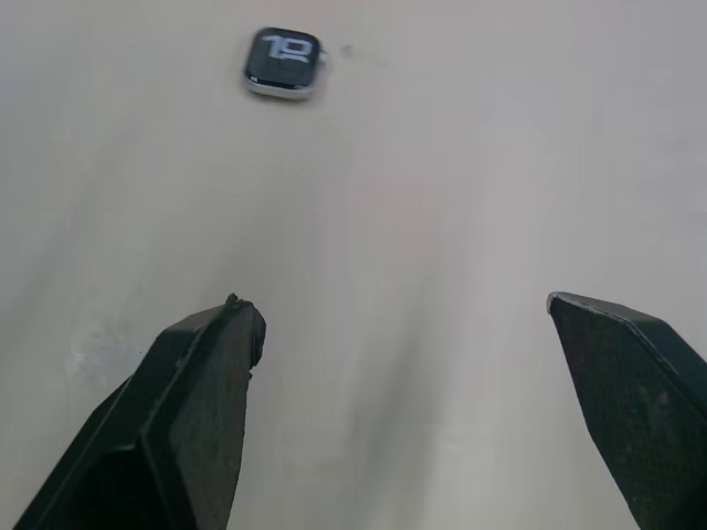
**Question:** Tell me how far into the scene point (243, 388) sits, measured from the camera. Report lengths in centimetres. Answer in JSON.
**Answer:** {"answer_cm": 8.7}

**Question:** Compute the depth of point (605, 453) in camera coordinates. Report lengths in centimetres. Answer in JSON.
**Answer:** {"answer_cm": 7.8}

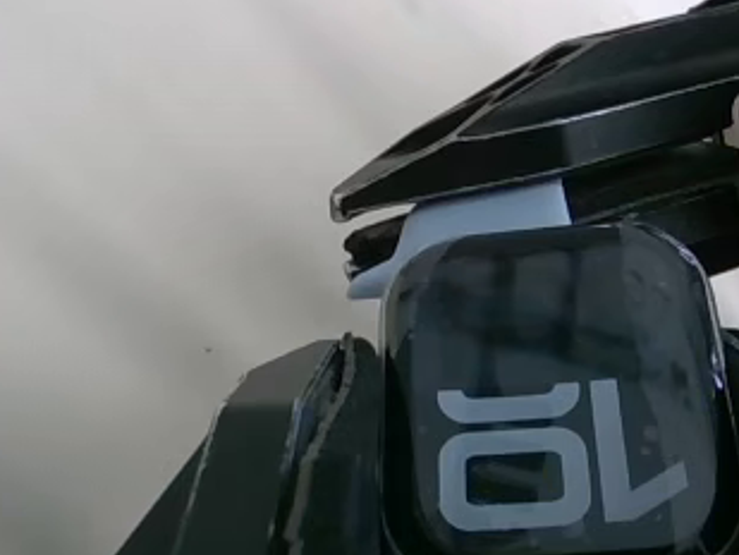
**Question:** Tell me how far into the scene point (65, 221) sits, measured from the camera. Report lengths in centimetres. Answer in JSON.
**Answer:** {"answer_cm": 20.4}

**Question:** Compute the depth of point (381, 393) in camera coordinates. Report lengths in centimetres. Answer in JSON.
**Answer:** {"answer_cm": 8.9}

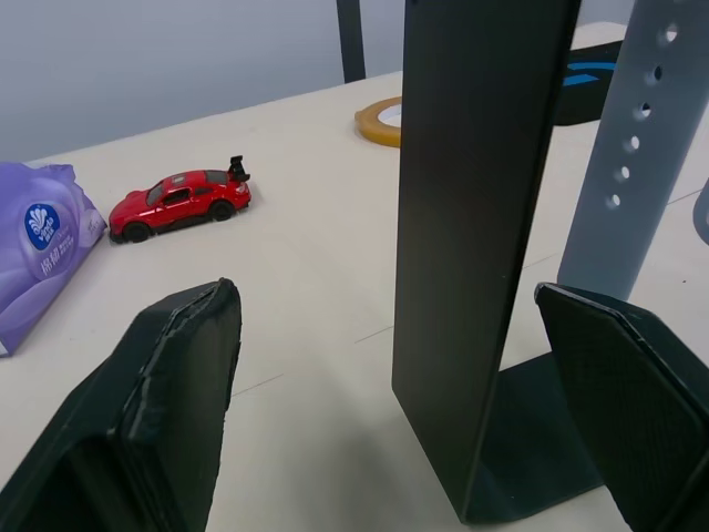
**Question:** Tell me how far into the scene point (565, 263) sits, measured from the camera. Report lengths in centimetres. Answer in JSON.
**Answer:** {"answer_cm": 13.8}

**Question:** Compute the depth of point (96, 308) in camera coordinates. Report lengths in centimetres. Answer in JSON.
**Answer:** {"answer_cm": 24.7}

